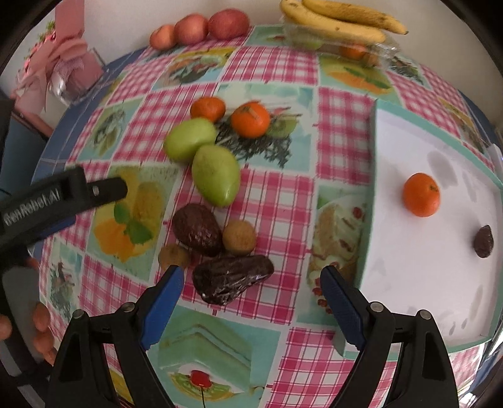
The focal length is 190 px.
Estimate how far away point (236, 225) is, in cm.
13.9
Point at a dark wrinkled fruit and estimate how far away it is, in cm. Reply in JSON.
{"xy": [232, 278], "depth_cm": 11.6}
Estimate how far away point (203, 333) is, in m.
0.14
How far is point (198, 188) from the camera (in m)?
0.14
